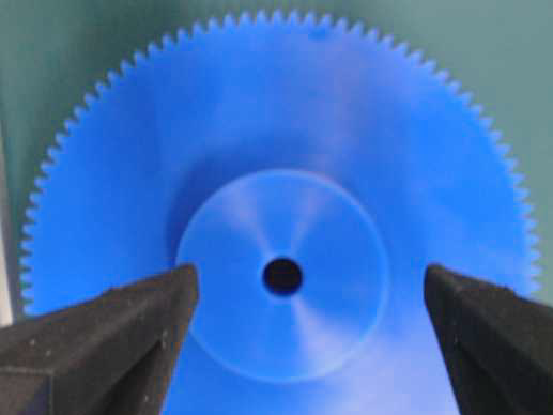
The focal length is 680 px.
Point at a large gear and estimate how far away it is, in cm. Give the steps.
Location: (280, 267)
Edge pixels: (24, 247), (532, 247)
Apparent size = 532 - 24 = 508 px
Physical size ≈ 13.9 cm
Depth = focal length · physical size / apparent size = 680 · 13.9 / 508 = 18.6 cm
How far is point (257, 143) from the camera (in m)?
0.18
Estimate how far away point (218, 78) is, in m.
0.18
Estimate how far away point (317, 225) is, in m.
0.18
